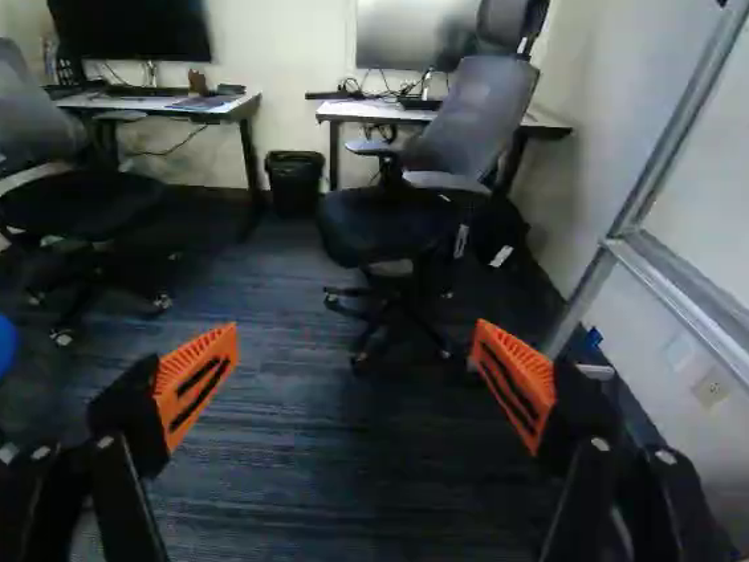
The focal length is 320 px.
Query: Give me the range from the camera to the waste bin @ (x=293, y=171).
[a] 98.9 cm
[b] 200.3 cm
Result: [b] 200.3 cm
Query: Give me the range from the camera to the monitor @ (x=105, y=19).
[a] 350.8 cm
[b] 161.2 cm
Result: [b] 161.2 cm
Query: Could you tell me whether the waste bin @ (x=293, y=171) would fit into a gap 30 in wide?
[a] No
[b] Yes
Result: [b] Yes
